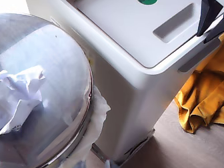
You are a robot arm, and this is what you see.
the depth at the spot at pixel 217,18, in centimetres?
The depth is 47.6 centimetres.

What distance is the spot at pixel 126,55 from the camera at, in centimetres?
44.0 centimetres, roughly.

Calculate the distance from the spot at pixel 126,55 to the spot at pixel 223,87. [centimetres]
That's roughly 89.5 centimetres.

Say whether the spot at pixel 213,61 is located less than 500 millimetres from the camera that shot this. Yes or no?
no

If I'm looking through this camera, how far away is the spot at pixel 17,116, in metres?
The depth is 0.358 metres.

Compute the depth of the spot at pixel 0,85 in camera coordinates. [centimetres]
I'd say 34.9 centimetres.

